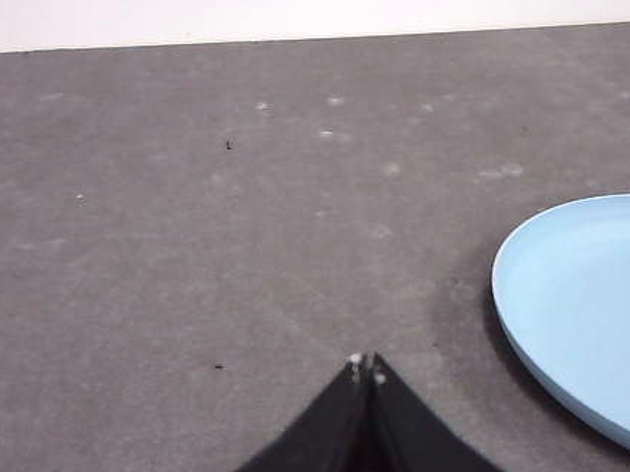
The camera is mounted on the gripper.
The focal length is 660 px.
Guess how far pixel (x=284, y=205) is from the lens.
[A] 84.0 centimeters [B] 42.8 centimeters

[B]

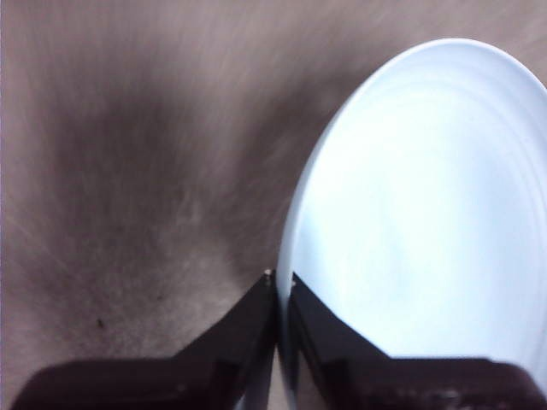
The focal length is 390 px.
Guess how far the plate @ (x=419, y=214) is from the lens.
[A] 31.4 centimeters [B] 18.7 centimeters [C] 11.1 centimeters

[B]

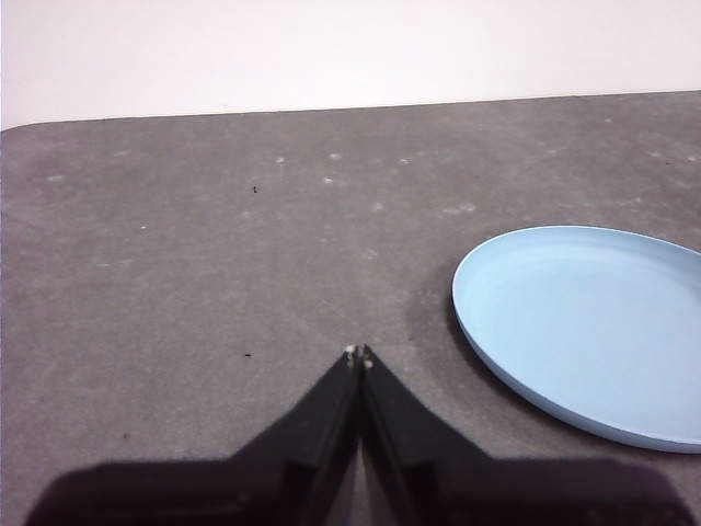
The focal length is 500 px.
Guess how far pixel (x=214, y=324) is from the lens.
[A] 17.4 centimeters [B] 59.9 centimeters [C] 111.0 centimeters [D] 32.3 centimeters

[D]

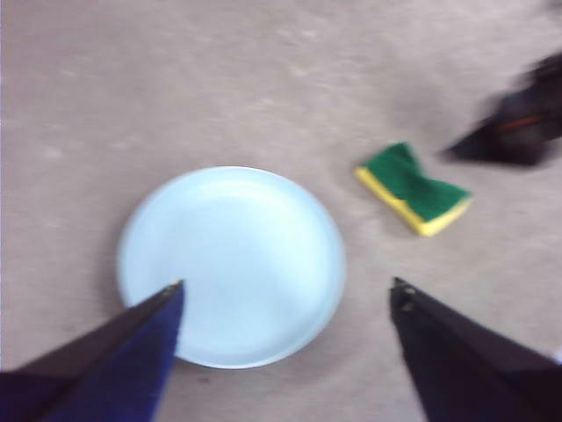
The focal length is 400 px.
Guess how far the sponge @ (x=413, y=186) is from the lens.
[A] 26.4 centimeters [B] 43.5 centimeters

[B]

